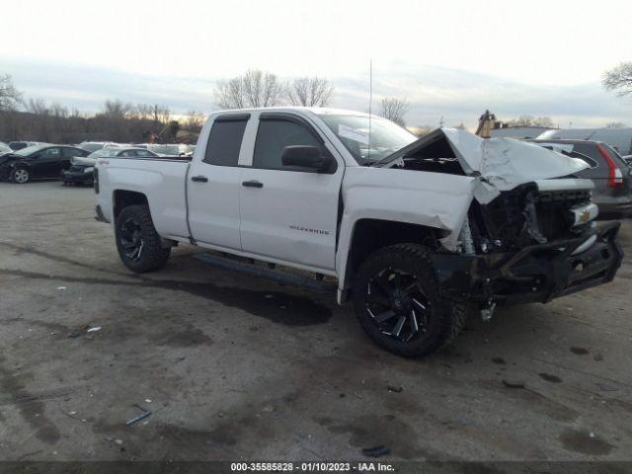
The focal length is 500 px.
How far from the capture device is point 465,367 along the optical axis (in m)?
3.87

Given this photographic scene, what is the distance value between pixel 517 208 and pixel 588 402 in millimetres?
1405

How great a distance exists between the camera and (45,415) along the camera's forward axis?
10.5 ft

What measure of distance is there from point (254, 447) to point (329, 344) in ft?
5.10

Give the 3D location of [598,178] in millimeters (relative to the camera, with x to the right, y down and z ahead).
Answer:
(4580, -951, 8016)

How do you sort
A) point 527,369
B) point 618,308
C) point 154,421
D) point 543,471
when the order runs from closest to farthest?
point 543,471, point 154,421, point 527,369, point 618,308

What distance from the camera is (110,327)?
4.69m

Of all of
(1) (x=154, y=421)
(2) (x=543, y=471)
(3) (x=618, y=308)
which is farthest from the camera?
(3) (x=618, y=308)

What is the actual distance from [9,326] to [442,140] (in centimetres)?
430

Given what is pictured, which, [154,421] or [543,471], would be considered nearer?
[543,471]

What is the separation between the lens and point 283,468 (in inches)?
106

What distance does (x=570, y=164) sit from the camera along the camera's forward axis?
13.2ft

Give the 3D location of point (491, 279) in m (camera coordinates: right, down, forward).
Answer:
(1.21, 0.30, 3.42)

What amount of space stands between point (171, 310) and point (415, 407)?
288 centimetres

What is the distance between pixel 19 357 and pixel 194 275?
2672 mm

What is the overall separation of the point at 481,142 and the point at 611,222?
5.00 feet

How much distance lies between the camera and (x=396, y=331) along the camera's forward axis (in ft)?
13.0

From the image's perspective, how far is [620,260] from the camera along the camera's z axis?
4.27 metres

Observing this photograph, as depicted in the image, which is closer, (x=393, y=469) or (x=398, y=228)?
(x=393, y=469)

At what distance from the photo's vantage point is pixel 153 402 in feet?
11.0

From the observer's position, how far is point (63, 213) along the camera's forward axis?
1209cm

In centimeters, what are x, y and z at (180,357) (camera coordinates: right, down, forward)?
(-111, 99, 404)
